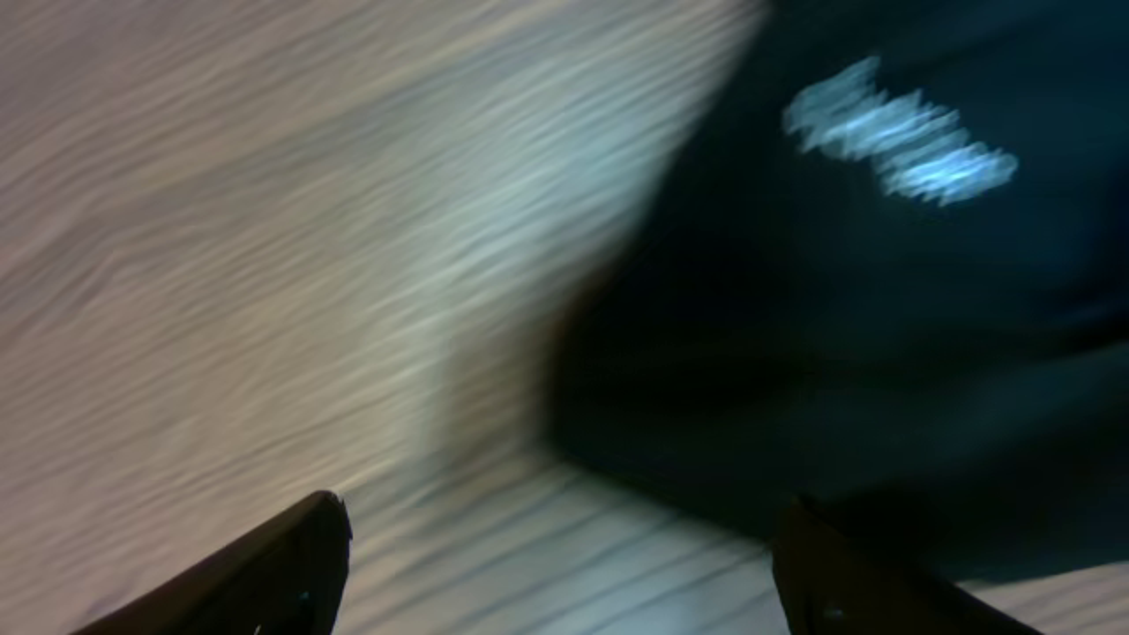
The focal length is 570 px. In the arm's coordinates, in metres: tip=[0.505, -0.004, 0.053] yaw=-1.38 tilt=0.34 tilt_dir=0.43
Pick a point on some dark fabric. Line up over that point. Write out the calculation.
Dark fabric: at (844, 343)
Where the gripper would land: (578, 423)
Offset right in the image: about 0.067 m
Offset up in the image: about 0.023 m
Image right, in the arm's axes = (cos(yaw), sin(yaw)) = (cos(-1.38), sin(-1.38)) = (0.190, -0.982)
Image up, in the arm's axes = (-sin(yaw), cos(yaw)) = (0.982, 0.190)
Move = offset right * image right + offset up * image up = 0.067 * (0.190, -0.982) + 0.023 * (0.982, 0.190) = (0.035, -0.061) m
New position = tip + move = (0.505, -0.004) + (0.035, -0.061) = (0.540, -0.065) m
Length of the move = sqrt(0.035^2 + (-0.061)^2) = 0.070 m
Already lined up (within 0.02 m)? 0.070 >= 0.02, so no
